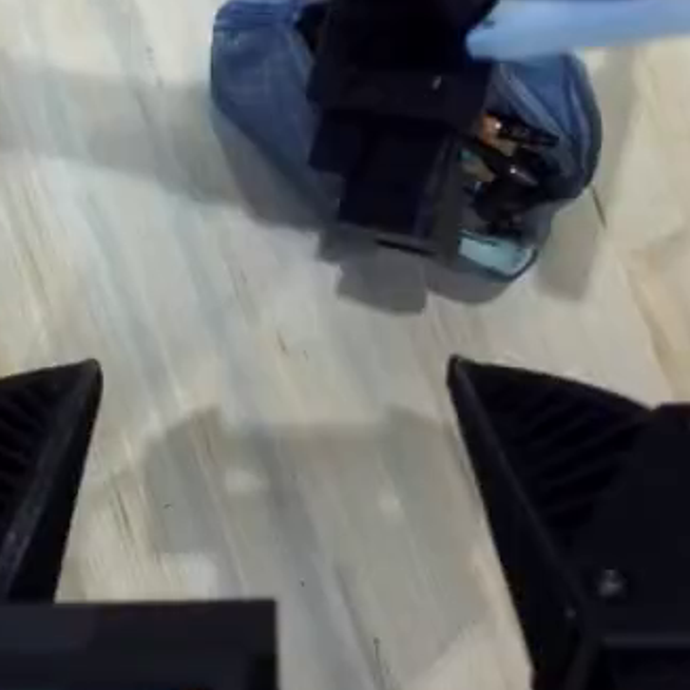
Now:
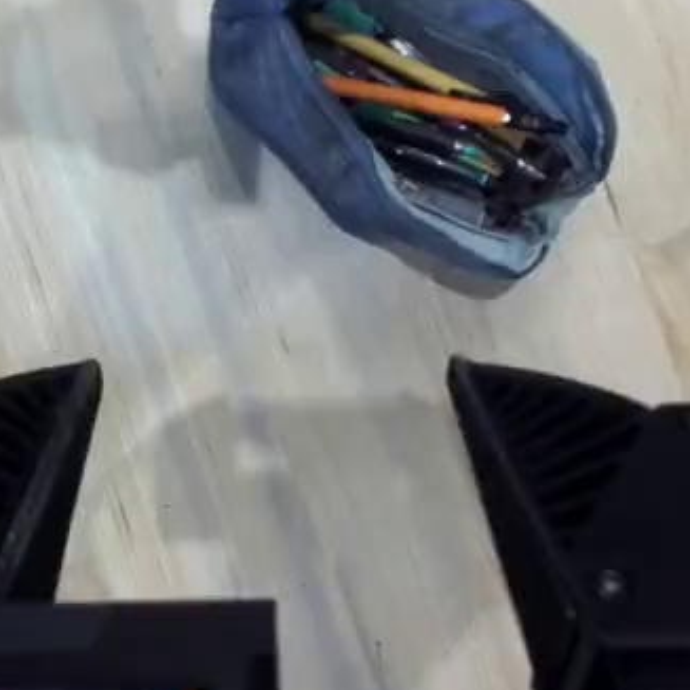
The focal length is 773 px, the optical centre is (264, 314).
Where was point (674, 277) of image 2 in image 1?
[660, 281]
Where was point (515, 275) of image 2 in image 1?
[507, 278]
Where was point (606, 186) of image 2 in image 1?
[593, 192]
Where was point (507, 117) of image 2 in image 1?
[499, 125]
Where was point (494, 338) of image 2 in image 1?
[488, 342]
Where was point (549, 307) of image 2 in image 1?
[541, 310]
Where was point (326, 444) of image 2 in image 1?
[323, 444]
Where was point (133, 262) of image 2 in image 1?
[135, 266]
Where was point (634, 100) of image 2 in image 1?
[620, 111]
